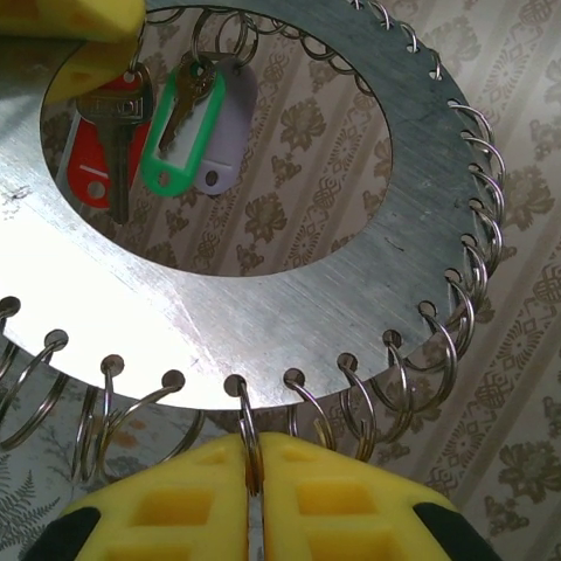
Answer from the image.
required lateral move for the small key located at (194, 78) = Left
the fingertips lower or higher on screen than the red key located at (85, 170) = Lower
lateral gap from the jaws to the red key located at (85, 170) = Left: 55 millimeters
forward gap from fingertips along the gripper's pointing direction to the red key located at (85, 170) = 85 millimeters
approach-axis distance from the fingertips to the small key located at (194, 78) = 98 millimeters
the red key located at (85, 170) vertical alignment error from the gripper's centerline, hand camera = Up: 41 millimeters
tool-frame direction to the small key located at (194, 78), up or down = Up
